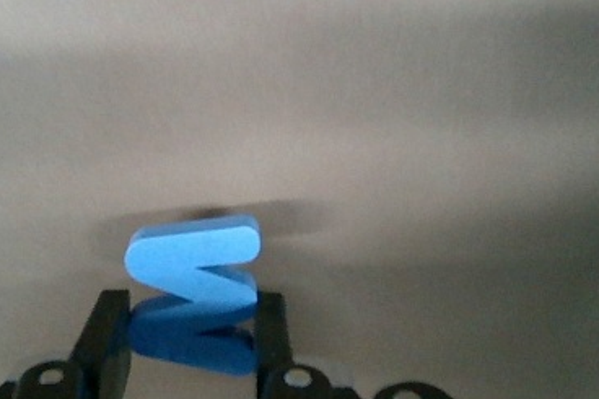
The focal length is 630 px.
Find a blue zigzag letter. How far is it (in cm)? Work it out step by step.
Pixel: (183, 258)
Opposite edges: (192, 222), (192, 365)
Size in the image = 365 − 222 = 143 px
Real size ≈ 3.5 cm
Distance from the camera = focal length × real size / size in the image = 630 × 3.5 / 143 = 15.4 cm
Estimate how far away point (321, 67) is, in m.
0.165
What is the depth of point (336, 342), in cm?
17.8
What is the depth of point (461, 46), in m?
0.165
